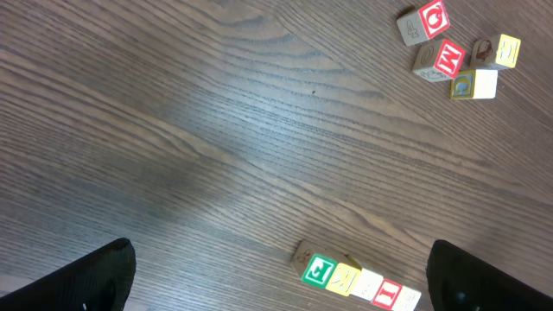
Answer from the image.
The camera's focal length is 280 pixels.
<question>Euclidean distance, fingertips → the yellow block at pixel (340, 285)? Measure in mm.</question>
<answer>215 mm in a straight line.</answer>
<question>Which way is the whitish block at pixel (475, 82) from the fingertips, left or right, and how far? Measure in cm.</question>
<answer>20.7 cm to the right or so.</answer>
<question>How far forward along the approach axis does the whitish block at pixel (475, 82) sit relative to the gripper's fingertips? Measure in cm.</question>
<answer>Roughly 22.5 cm ahead of the tips.</answer>
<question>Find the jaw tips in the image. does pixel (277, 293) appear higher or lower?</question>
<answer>Pixel (277, 293) is lower in the image.</answer>
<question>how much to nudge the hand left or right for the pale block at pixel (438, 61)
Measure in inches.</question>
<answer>Probably 6.2 in to the right.</answer>
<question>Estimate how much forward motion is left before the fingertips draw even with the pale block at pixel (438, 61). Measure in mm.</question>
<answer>Estimated 216 mm.</answer>
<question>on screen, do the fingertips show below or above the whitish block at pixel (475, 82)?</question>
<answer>In the image, the fingertips are below the whitish block at pixel (475, 82).</answer>
